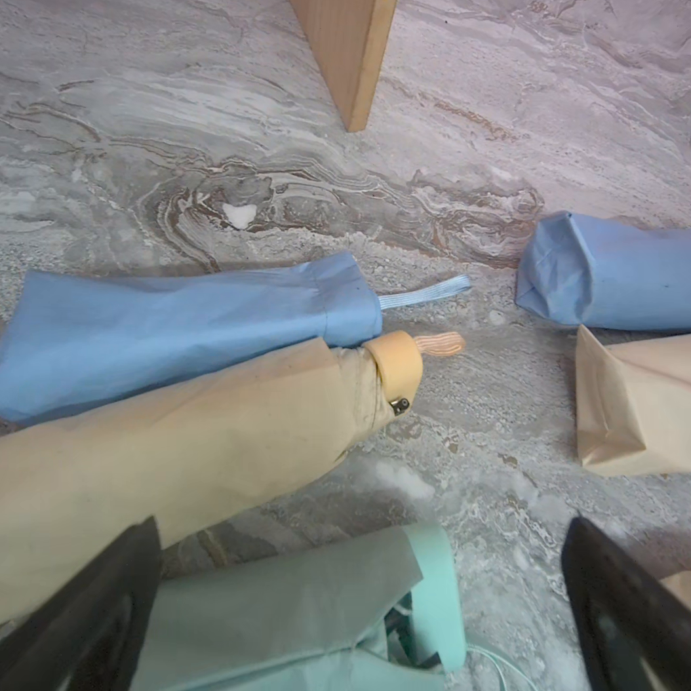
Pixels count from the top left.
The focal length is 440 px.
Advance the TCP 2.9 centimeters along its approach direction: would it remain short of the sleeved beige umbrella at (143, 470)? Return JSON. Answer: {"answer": true}
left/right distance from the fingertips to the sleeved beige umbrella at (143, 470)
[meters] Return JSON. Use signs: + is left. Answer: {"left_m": 0.080}
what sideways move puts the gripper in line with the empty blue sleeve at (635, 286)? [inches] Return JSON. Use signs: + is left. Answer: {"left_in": -6.3}
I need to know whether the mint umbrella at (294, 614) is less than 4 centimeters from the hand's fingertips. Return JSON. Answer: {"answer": false}
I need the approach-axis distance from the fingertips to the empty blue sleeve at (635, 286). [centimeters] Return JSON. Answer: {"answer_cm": 17.0}
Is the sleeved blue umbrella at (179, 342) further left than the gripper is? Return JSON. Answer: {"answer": true}
